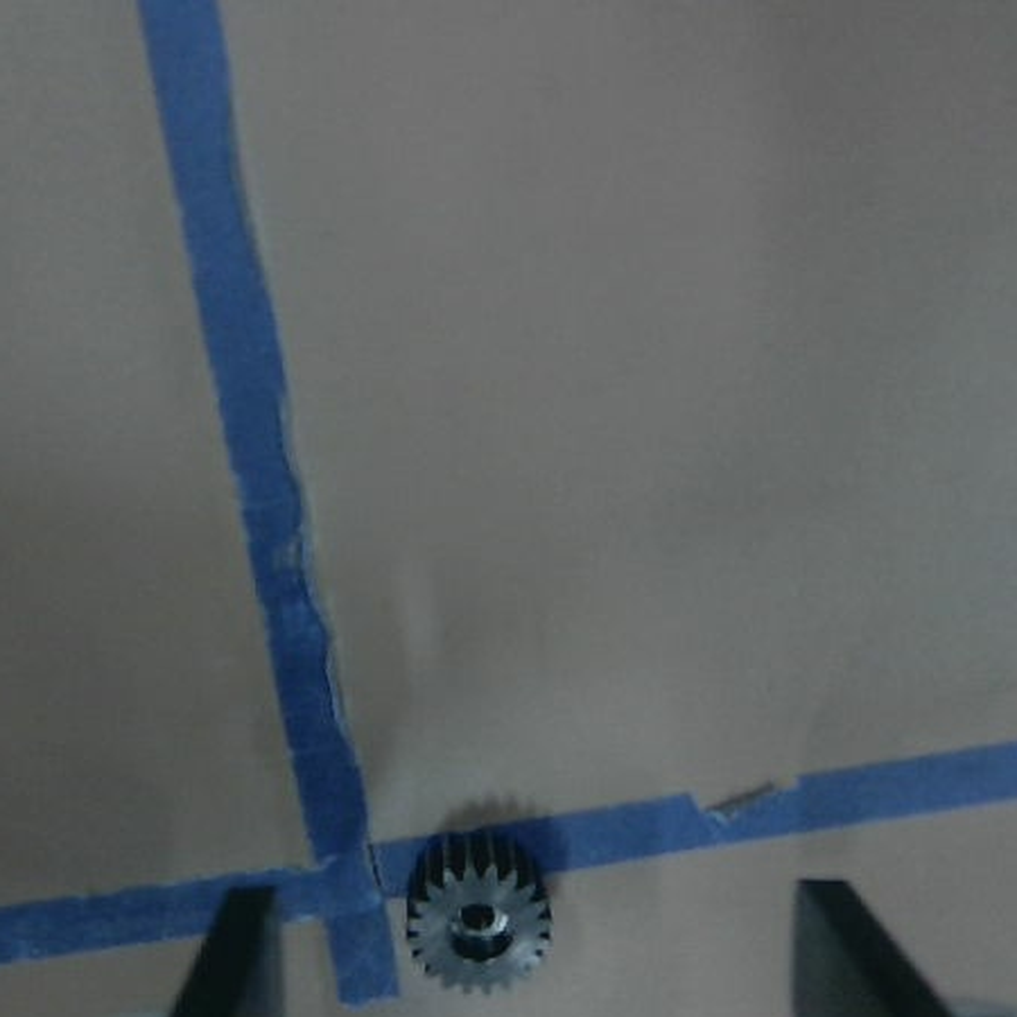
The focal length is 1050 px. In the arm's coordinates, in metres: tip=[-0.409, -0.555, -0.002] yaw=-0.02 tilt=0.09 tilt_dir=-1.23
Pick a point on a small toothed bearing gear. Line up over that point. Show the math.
Small toothed bearing gear: pixel (477, 909)
Where the gripper would land: (532, 922)
Gap right in the image ~ -0.008 m
Gap up in the image ~ 0.002 m
Image right, in the arm's axes = (cos(yaw), sin(yaw)) = (cos(-0.02), sin(-0.02)) = (1.000, -0.020)
Image up, in the arm's axes = (-sin(yaw), cos(yaw)) = (0.020, 1.000)
Move = gap right * image right + gap up * image up = -0.008 * (1.000, -0.020) + 0.002 * (0.020, 1.000) = (-0.008, 0.002) m
Goal = tip + move = (-0.409, -0.555) + (-0.008, 0.002) = (-0.417, -0.553) m
Length of the move = sqrt((-0.008)**2 + 0.002**2) = 0.008 m
Lined up before the move (within 0.02 m)? 0.008 < 0.02, so yes
